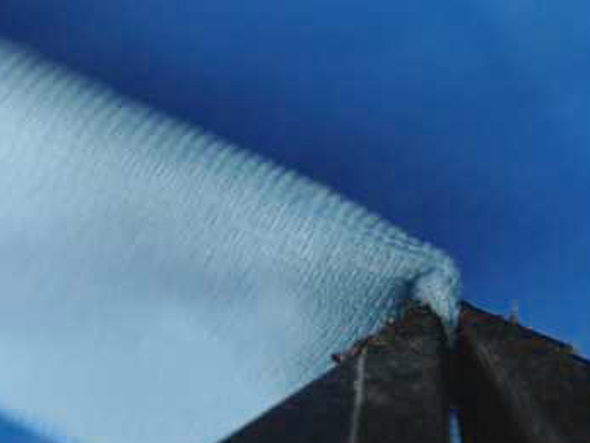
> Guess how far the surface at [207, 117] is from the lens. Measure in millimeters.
292
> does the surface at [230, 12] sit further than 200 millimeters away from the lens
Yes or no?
Yes.
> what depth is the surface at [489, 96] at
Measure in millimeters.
285
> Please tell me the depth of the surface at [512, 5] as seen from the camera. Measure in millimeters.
293
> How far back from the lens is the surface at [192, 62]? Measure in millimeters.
296
